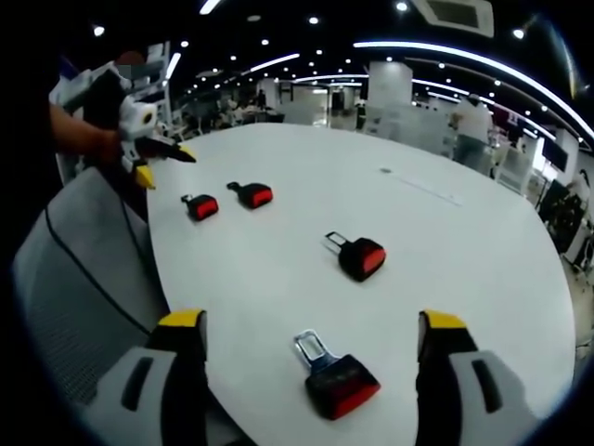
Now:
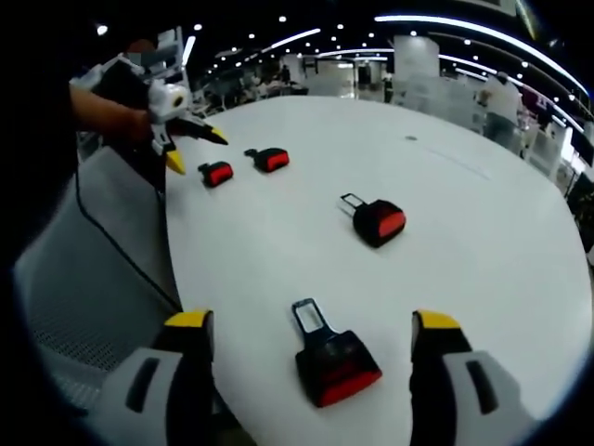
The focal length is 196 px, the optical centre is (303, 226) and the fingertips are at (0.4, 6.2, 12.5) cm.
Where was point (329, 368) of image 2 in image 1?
[337, 386]
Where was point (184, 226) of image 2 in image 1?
[173, 259]
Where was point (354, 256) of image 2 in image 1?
[341, 291]
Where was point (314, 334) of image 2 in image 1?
[317, 361]
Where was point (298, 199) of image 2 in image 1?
[284, 236]
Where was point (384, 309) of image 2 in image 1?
[374, 335]
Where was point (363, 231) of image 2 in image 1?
[348, 267]
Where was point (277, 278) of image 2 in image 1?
[274, 313]
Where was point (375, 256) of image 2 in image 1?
[361, 290]
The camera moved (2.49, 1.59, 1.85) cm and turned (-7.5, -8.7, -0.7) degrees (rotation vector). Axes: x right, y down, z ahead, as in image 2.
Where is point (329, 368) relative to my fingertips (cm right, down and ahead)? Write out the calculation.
Same point in image 1: (337, 386)
Lens distortion: too large to triangulate
Depth by eye ≈ 9.7 cm
Right of the camera ≈ 1.6 cm
Down from the camera ≈ 8.8 cm
From the fingertips = (right, down, depth) − fingertips = (1.6, 8.8, 9.7) − (0.4, 6.2, 12.5) = (1.2, 2.6, -2.8) cm
Between the fingers? no
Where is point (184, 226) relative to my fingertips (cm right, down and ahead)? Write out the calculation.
Same point in image 1: (173, 259)
Lens distortion: too large to triangulate
Depth by eye ≈ 26.6 cm
Right of the camera ≈ -18.7 cm
Down from the camera ≈ -0.1 cm
From the fingertips = (right, down, depth) − fingertips = (-18.7, -0.1, 26.6) − (0.4, 6.2, 12.5) = (-19.1, -6.3, 14.1) cm
Between the fingers? no
